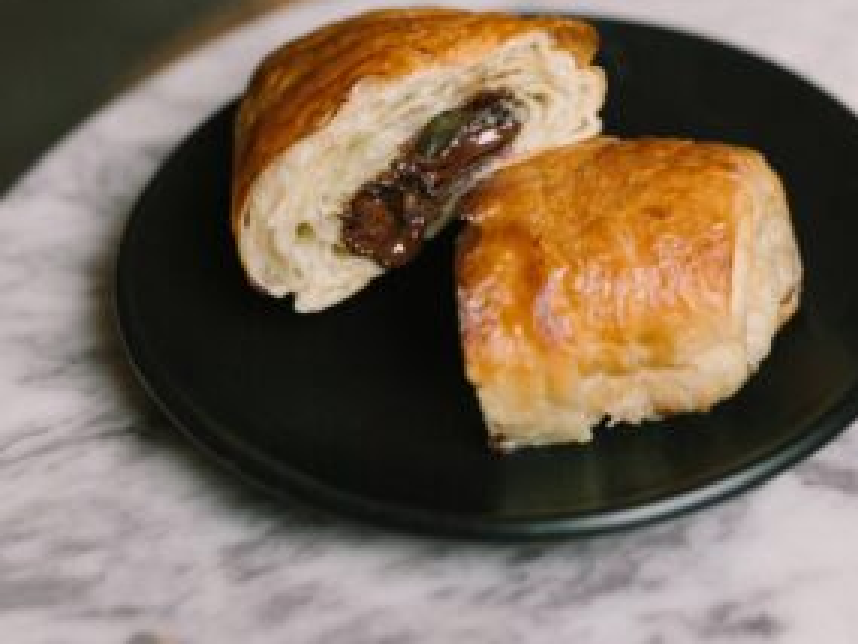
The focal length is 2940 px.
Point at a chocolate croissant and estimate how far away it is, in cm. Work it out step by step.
Position in the image: (392, 136)
Endpoints: (236, 230), (588, 25)
Size in pixels = sqrt((588 - 236)**2 + (230 - 25)**2) = 407 px
Physical size ~ 9.6 cm
Depth = focal length * physical size / size in pixels = 2940 * 9.6 / 407 = 69.3 cm
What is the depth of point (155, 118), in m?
0.79
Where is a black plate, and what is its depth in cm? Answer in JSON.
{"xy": [401, 335], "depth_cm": 68.6}
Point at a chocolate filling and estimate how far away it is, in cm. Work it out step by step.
Position in the image: (425, 182)
Endpoints: (353, 254), (507, 97)
Size in pixels = sqrt((507 - 353)**2 + (254 - 97)**2) = 220 px
Physical size ~ 5.2 cm
Depth = focal length * physical size / size in pixels = 2940 * 5.2 / 220 = 69.5 cm
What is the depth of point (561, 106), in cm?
70.6
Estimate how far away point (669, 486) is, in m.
0.64
